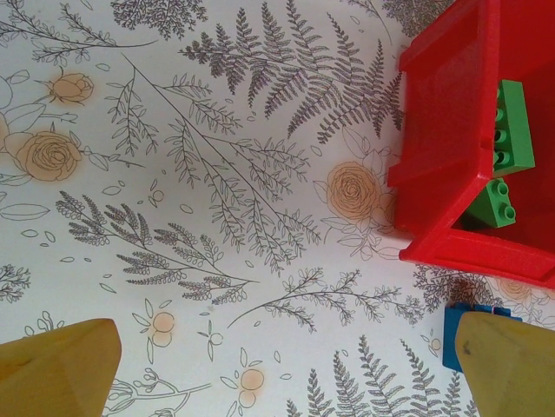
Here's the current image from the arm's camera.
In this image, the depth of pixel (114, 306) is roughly 17.2 cm.
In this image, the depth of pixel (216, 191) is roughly 19.7 cm.
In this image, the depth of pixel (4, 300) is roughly 15.9 cm.
